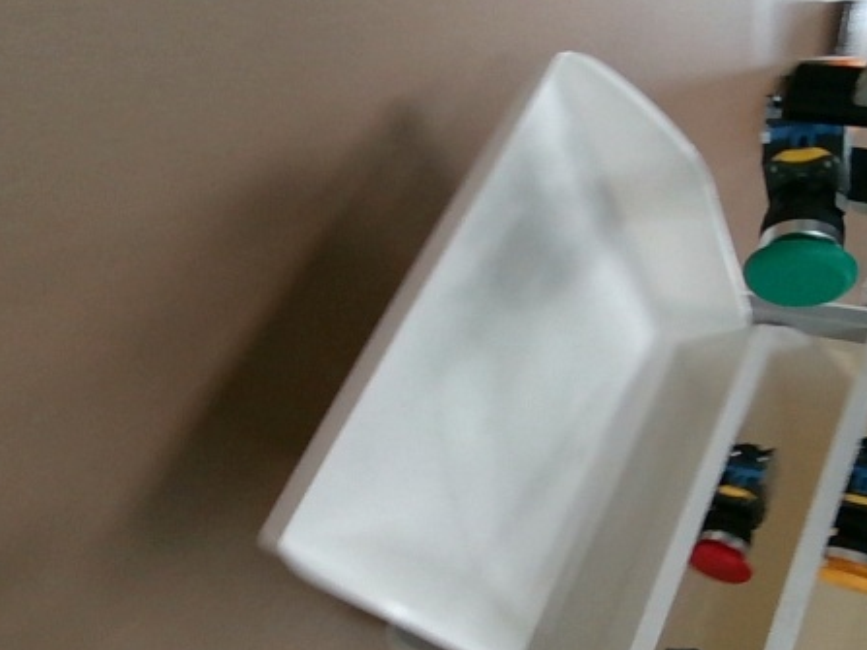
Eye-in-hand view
Input: Do you know how wide the red-capped button is? A rough figure will do. Reply in plain English.
Output: Approximately 29 millimeters.
Input: Determine the length of the red-capped button. A rough figure will do. Reply in plain English.
Output: About 81 millimeters.
Input: In this picture, how far from the camera is the red-capped button? A rough figure will do. Reply in plain English.
Output: Looks like 421 millimeters.
